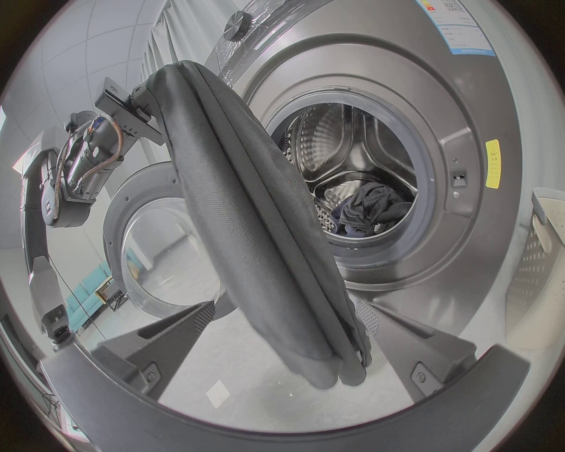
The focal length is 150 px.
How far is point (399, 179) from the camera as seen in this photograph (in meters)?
0.381

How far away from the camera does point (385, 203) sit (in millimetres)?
312

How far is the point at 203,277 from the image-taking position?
366 millimetres

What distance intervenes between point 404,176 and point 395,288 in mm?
330

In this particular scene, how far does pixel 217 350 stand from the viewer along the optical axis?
1.776 ft

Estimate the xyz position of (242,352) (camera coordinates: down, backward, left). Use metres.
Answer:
(0.521, -0.502, 0.167)

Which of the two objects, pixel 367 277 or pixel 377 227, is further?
pixel 377 227

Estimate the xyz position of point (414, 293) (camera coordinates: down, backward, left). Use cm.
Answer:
(13.3, -22.5, -25.6)

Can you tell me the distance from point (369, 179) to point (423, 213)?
12.56 inches

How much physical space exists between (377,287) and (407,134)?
289 millimetres

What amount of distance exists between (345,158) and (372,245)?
298mm

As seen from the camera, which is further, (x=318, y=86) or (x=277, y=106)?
(x=277, y=106)

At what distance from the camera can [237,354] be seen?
0.499 m

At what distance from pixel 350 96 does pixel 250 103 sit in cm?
18.1

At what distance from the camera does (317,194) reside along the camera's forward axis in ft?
2.056

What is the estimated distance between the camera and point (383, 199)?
31.5 centimetres

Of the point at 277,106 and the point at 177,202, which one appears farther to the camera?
the point at 177,202

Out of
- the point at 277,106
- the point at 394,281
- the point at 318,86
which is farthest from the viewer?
the point at 394,281

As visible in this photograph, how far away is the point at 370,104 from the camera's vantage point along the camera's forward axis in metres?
0.135

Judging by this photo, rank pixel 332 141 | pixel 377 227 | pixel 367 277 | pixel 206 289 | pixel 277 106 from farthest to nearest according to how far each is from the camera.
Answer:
pixel 332 141
pixel 206 289
pixel 377 227
pixel 367 277
pixel 277 106

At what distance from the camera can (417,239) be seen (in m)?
0.184

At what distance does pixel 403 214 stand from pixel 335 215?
7.75 inches
